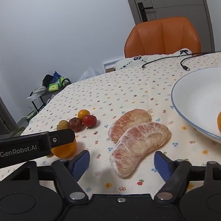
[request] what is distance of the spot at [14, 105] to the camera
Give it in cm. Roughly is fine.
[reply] about 240 cm
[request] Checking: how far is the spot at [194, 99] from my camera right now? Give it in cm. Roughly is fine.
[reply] about 21 cm
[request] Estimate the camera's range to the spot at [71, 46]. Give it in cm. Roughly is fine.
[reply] about 171 cm
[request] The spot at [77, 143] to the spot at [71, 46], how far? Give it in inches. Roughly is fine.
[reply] about 69 in
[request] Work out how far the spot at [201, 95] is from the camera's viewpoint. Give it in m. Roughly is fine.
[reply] about 0.22 m
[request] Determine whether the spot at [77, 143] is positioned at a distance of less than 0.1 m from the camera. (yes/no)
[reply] no
